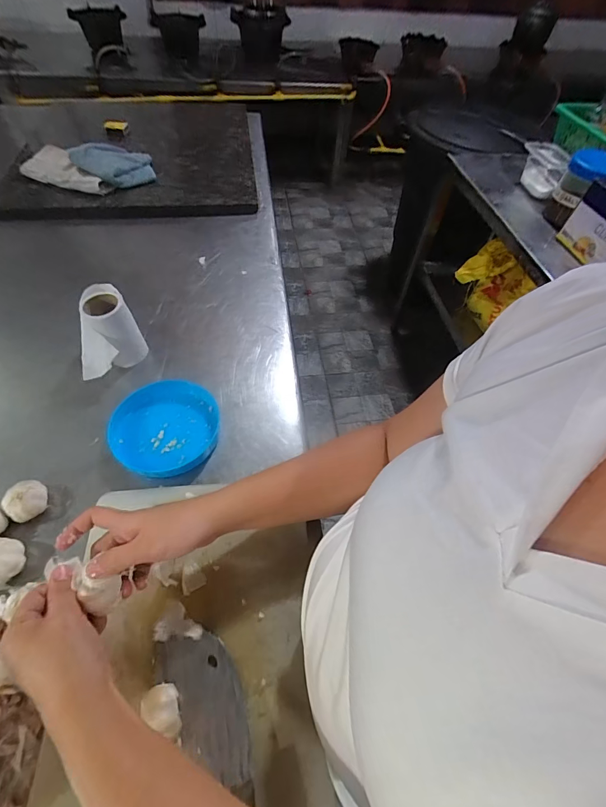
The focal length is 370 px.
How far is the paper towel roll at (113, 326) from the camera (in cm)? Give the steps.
Endpoints: (100, 283), (100, 377)
True size ≈ 14.0 cm
Size in pixels = 377 − 283 = 94 px
Depth = focal length × true size ÷ size in pixels = 370 × 14.0 ÷ 94 = 55.1 cm
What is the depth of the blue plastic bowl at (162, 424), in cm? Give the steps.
Endpoints: (106, 430), (219, 430)
True size ≈ 15.3 cm
Size in pixels = 219 − 106 = 113 px
Depth = focal length × true size ÷ size in pixels = 370 × 15.3 ÷ 113 = 50.1 cm
